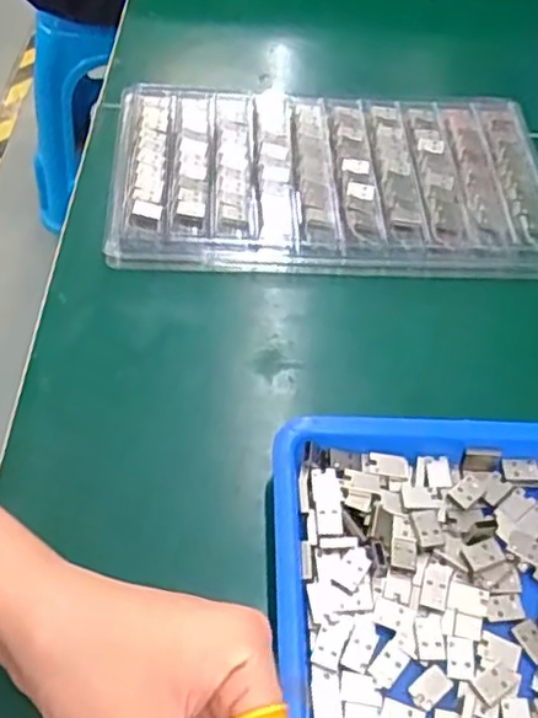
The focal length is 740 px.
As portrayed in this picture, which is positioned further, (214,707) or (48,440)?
(48,440)

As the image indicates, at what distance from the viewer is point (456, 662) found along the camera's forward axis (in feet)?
1.069

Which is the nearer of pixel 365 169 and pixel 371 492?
pixel 371 492

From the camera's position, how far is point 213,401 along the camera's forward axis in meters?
0.408

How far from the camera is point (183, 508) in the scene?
15.03 inches

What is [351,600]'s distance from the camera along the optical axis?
334mm

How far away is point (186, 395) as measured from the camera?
41.0 cm

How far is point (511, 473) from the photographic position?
0.383m

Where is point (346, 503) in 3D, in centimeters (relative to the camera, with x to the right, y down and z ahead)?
(3.8, 7.1, 36.1)

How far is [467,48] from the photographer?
68.1 centimetres

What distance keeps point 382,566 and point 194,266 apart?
0.222 metres

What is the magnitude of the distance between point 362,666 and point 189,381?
6.90 inches

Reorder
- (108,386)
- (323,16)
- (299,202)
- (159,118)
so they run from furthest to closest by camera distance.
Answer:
(323,16)
(159,118)
(299,202)
(108,386)

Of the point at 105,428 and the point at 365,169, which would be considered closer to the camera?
the point at 105,428

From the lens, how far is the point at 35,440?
0.395 meters

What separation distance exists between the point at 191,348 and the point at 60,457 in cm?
9.6

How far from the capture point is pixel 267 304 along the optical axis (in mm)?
454

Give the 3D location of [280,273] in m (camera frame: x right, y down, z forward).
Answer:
(0.007, -0.054, 0.473)

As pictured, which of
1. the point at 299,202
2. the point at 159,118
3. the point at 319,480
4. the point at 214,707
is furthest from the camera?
the point at 159,118

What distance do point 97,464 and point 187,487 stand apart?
5.1 centimetres

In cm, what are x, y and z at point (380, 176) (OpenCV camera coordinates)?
(7.5, -12.4, 50.9)

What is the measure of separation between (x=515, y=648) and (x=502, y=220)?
0.898 feet

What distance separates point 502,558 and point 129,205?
309 mm
